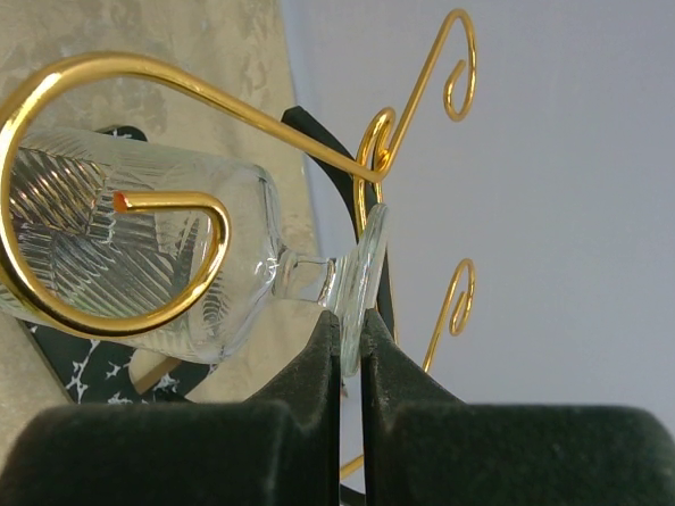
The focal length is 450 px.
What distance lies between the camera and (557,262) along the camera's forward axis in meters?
0.478

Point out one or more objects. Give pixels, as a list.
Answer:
- clear wine glass (152, 257)
- gold wire wine glass rack (107, 69)

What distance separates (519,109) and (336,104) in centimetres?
21.1

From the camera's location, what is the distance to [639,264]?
0.432m

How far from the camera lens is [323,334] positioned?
11.3cm

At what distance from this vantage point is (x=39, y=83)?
0.245 ft

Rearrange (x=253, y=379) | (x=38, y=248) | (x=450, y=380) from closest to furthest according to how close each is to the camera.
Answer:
(x=38, y=248), (x=253, y=379), (x=450, y=380)

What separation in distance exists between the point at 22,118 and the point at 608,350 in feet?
1.860

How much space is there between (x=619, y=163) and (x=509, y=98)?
0.119 meters

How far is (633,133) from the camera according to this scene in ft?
1.268

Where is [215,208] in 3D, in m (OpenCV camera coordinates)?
(-0.030, -0.011, 0.109)

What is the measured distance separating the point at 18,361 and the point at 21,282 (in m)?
0.336

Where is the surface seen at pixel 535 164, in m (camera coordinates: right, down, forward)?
(0.201, -0.090, 0.445)

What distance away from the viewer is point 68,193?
124 millimetres

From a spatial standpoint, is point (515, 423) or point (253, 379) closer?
point (515, 423)

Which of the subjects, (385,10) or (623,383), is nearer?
(385,10)

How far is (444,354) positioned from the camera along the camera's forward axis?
2.073ft

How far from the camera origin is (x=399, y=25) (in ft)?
1.490
